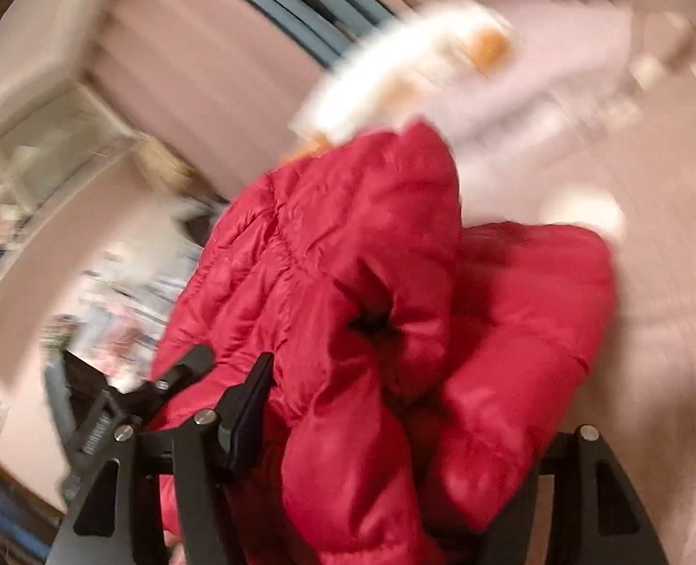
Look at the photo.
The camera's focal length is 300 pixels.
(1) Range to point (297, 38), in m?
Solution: Depth: 0.938 m.
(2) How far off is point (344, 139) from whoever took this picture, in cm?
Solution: Depth: 62.3 cm.
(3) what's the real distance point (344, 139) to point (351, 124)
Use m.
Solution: ~0.040 m
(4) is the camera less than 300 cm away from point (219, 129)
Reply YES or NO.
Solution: YES
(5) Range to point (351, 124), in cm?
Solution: The depth is 59.3 cm.
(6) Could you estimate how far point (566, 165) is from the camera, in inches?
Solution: 8.5 in or so.
